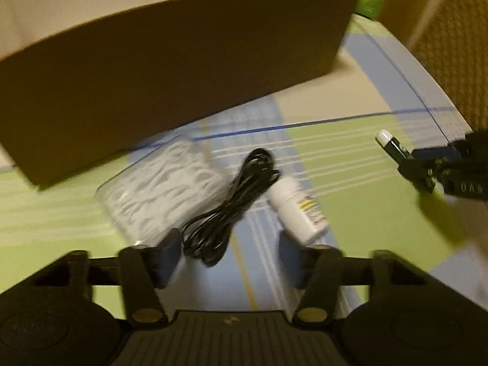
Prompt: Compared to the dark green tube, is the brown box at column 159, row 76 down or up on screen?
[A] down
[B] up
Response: B

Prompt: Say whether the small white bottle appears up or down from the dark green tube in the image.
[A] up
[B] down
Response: B

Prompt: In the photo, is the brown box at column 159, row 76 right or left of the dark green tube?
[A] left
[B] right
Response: A

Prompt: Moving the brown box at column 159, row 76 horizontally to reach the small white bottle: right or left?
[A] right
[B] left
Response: A

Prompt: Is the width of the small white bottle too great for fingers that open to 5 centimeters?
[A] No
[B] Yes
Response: A

